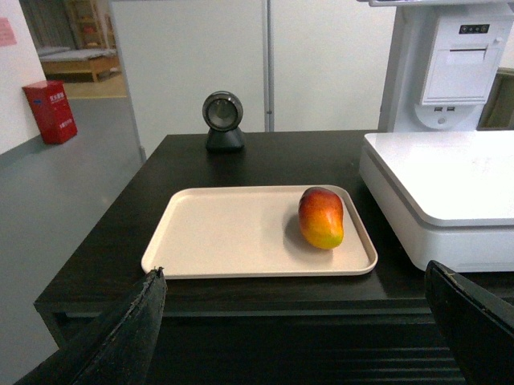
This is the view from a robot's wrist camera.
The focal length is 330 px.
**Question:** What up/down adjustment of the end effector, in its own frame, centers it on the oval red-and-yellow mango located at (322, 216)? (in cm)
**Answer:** down by 16.5 cm

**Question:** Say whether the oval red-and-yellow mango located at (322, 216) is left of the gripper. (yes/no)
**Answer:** no

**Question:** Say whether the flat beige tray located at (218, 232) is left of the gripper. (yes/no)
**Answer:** yes

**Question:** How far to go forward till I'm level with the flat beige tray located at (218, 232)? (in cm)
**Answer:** 32.1 cm

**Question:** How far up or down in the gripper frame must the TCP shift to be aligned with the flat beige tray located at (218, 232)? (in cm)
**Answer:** down by 22.2 cm

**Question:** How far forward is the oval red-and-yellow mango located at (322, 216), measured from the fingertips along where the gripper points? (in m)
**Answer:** 0.278 m

